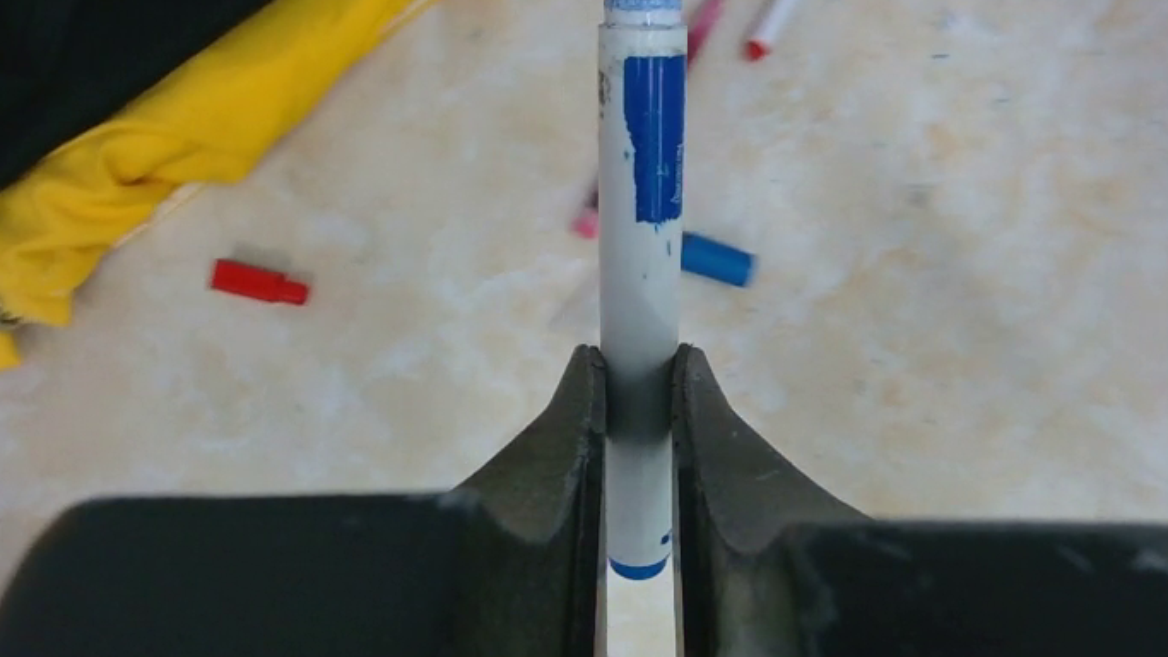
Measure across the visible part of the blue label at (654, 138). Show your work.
True size ≈ 2.7 cm
Edge pixels: (654, 57), (654, 223)
Size in pixels = 223 - 57 = 166 px
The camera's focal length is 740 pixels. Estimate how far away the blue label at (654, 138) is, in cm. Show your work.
Depth = focal length * true size / size in pixels = 740 * 2.7 / 166 = 12.0 cm
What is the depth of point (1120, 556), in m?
0.033
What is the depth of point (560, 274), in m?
0.303
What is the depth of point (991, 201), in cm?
32.6
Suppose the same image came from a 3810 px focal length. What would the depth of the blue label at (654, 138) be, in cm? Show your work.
Depth = focal length * true size / size in pixels = 3810 * 2.7 / 166 = 62.0 cm
